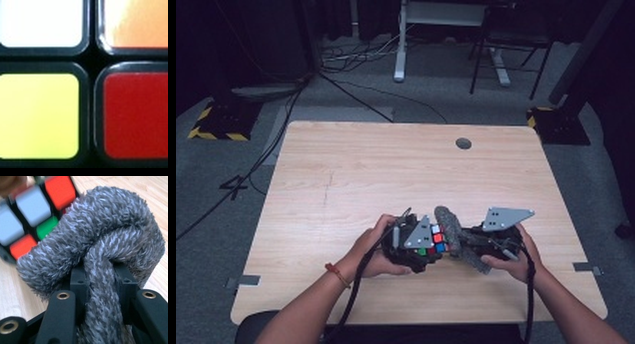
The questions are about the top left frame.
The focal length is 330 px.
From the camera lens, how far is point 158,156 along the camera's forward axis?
65 millimetres

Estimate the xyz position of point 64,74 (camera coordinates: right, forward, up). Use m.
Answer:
(-0.004, 0.070, 0.002)

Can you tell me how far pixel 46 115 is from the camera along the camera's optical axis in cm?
6.9

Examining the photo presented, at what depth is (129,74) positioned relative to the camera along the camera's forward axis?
2.68 inches

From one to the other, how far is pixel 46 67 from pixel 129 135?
2.3 centimetres

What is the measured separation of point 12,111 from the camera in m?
0.070

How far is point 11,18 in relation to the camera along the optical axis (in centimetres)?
7.2

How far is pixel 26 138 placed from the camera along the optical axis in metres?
0.068

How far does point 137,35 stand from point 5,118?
1.28 inches

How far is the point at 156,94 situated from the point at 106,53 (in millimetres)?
13

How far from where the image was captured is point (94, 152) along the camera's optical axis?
6.7 cm

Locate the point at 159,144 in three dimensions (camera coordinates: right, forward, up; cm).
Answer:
(1.5, 6.5, -1.2)

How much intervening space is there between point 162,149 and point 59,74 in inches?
1.04

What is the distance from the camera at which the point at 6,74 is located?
0.071 metres

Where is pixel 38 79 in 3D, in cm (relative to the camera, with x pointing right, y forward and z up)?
(-0.9, 7.0, 0.1)

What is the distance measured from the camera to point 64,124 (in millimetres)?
68

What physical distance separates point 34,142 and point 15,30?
2.4 centimetres
